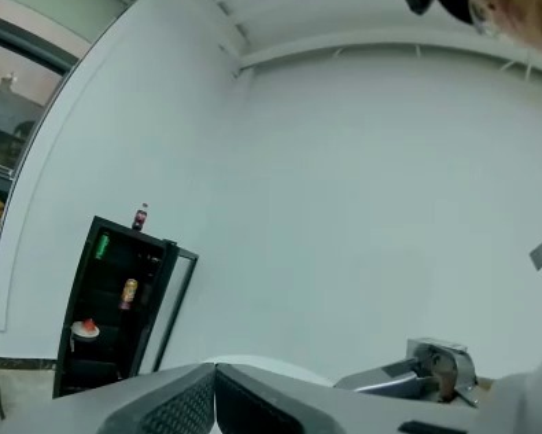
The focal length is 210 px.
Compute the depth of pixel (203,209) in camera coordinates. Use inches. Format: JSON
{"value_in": 52.8}

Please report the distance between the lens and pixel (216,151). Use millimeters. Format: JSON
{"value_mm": 1505}

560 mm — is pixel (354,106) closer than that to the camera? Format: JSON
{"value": false}

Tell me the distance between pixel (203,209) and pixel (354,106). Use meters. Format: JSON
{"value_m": 1.149}

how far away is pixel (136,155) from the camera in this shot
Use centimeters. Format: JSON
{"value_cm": 104.3}

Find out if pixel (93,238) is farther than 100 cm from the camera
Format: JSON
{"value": false}

